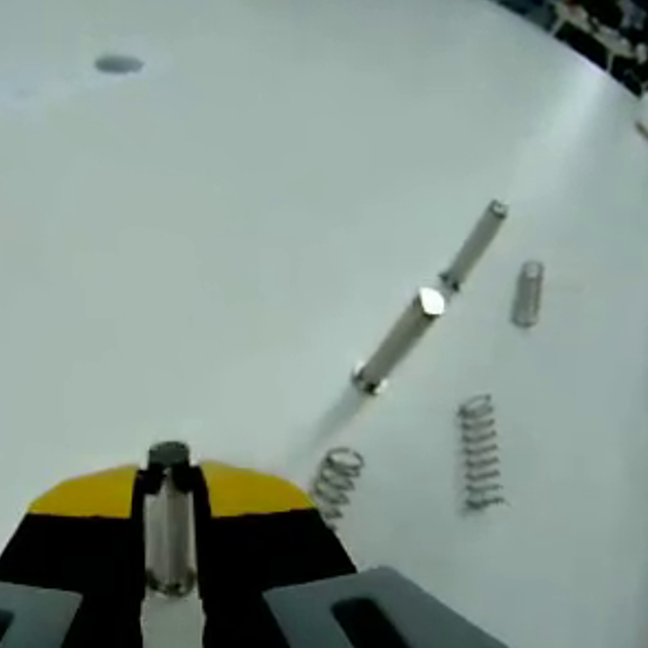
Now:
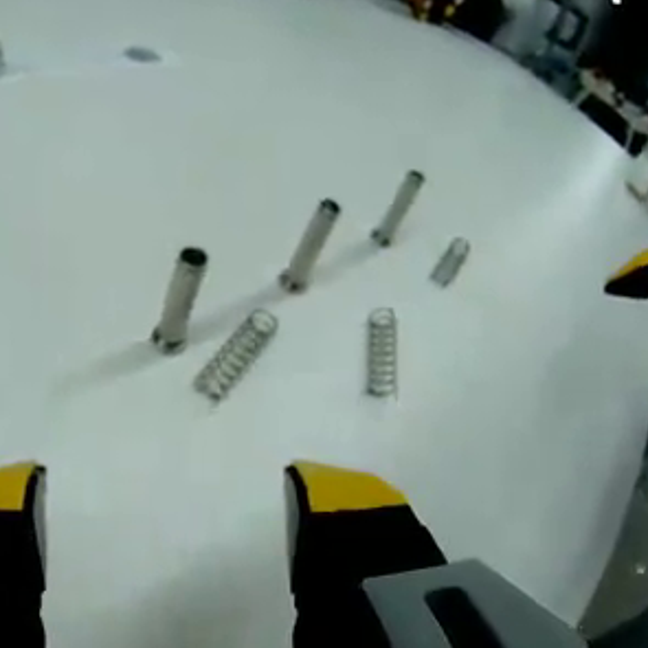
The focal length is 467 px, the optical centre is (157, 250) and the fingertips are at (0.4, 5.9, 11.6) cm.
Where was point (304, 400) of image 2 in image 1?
[399, 530]
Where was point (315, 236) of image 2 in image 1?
[399, 340]
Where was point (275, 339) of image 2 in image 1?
[358, 468]
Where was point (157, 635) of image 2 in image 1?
out of view
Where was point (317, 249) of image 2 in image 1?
[401, 352]
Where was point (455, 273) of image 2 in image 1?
[537, 307]
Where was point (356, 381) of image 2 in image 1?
[453, 491]
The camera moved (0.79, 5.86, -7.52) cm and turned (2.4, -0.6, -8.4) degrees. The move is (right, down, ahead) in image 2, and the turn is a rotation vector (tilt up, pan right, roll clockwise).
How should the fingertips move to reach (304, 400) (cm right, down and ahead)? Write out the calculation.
In image 1: (399, 530)
Lens distortion: too large to triangulate
Depth by eye ≈ 20.3 cm
Right of the camera ≈ 6.9 cm
Down from the camera ≈ 7.0 cm
Offset = (right, down, depth) - fingertips = (6.9, 7.0, 20.3) - (0.4, 5.9, 11.6) = (6.5, 1.1, 8.7) cm
Between the fingers? no
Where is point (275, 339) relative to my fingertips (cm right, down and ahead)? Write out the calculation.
In image 1: (358, 468)
Lens distortion: too large to triangulate
Depth by eye ≈ 22.8 cm
Right of the camera ≈ 6.0 cm
Down from the camera ≈ 4.5 cm
Offset = (right, down, depth) - fingertips = (6.0, 4.5, 22.8) - (0.4, 5.9, 11.6) = (5.6, -1.4, 11.2) cm
Between the fingers? no
